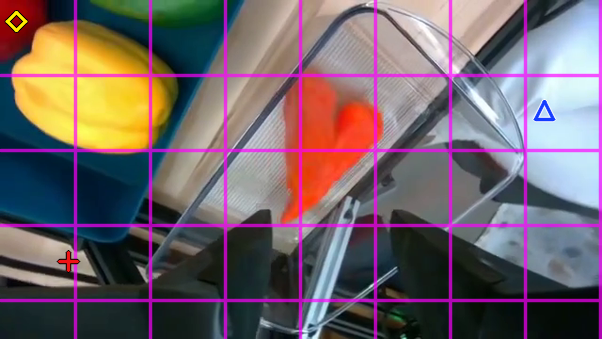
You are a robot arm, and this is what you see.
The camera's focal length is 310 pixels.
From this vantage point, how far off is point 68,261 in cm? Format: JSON {"estimate_cm": 34.3}
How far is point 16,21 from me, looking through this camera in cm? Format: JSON {"estimate_cm": 17.1}
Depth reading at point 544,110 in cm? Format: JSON {"estimate_cm": 32.6}
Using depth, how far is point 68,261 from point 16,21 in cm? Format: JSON {"estimate_cm": 27.5}
